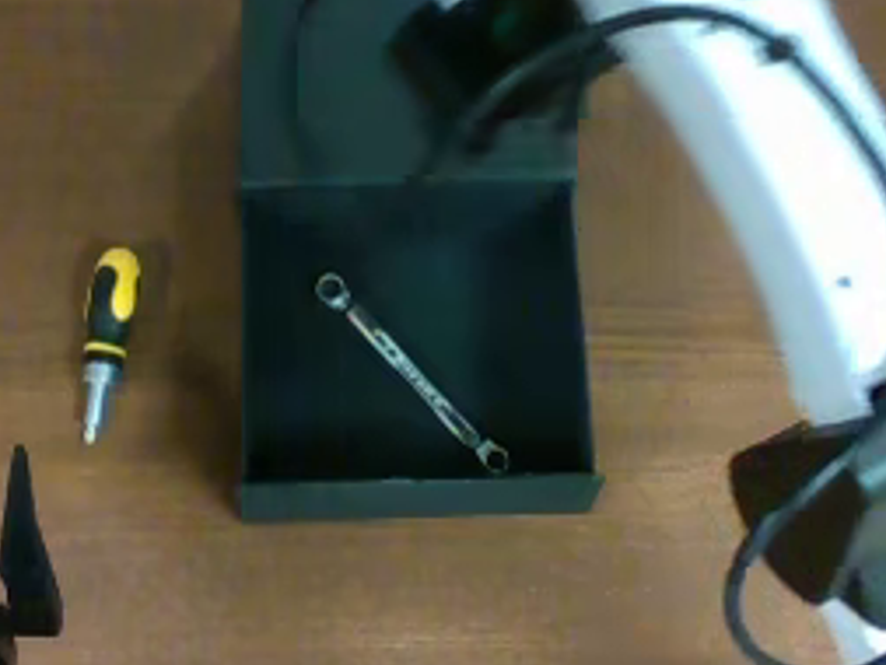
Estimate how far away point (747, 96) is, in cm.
52.3
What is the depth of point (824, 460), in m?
0.521
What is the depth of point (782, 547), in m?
0.593
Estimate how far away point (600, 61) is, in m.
0.710
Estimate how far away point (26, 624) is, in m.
0.752
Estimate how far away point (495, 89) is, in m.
0.700
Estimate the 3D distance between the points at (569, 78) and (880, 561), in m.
0.253
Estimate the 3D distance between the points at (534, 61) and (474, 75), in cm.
3.0
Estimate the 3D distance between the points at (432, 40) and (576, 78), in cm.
6.6
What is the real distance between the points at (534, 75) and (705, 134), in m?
0.154
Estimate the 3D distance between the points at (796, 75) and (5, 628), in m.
0.439
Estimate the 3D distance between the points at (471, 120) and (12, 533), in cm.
27.7
